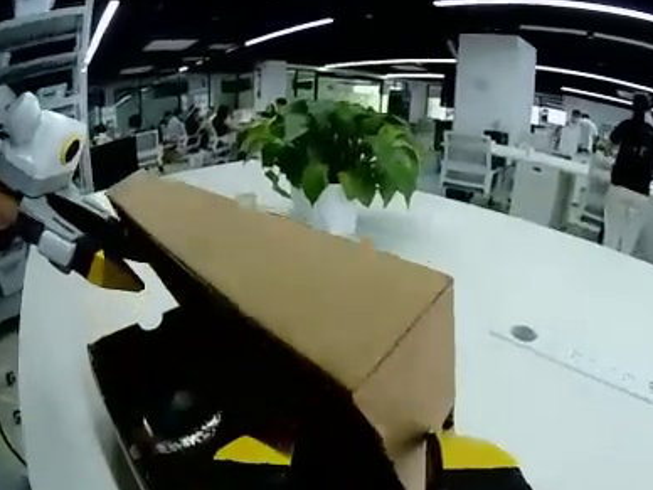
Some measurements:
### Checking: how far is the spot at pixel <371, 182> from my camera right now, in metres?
0.663m

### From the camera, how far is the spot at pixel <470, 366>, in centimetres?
38.2cm

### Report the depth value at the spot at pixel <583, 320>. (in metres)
0.451m

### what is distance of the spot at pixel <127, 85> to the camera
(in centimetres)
516.3cm

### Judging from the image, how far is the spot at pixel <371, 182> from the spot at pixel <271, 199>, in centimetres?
46.5cm

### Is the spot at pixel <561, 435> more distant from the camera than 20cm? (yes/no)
Yes

